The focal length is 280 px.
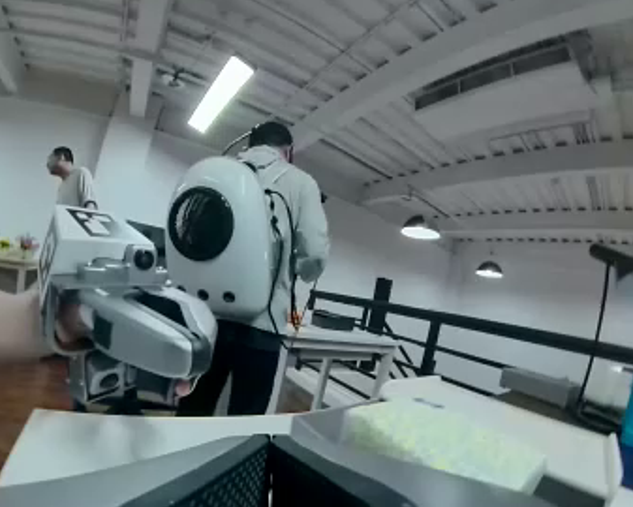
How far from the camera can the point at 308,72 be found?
2.709 metres

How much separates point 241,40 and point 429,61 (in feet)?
5.292

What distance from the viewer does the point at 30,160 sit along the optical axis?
234.1 cm

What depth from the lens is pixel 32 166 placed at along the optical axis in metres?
2.358

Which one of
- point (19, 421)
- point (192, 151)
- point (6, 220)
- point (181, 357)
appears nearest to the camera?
point (181, 357)

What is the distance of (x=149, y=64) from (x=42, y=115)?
5.914 ft

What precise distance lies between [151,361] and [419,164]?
4.450m

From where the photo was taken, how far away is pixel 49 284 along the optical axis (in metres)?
0.151

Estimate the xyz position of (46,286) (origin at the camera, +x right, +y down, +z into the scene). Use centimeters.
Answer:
(-20.2, 1.8, 15.5)

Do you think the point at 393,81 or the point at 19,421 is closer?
the point at 19,421

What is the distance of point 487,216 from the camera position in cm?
474.1

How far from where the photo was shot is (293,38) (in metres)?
2.276

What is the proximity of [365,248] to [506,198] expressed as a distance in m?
2.352

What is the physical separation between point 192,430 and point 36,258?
3.416 metres

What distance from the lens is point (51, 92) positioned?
7.996 feet

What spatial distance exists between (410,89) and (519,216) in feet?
11.156

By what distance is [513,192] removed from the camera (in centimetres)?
385.9

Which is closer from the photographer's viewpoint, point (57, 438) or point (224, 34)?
point (57, 438)

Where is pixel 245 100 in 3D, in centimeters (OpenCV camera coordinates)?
(-80.8, -188.7, 324.9)

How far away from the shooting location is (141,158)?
304.9 centimetres

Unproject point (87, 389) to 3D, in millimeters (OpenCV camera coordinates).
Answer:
(-184, 107, 166)

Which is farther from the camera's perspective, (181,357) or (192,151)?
(192,151)

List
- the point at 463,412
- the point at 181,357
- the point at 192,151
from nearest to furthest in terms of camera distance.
1. the point at 181,357
2. the point at 463,412
3. the point at 192,151
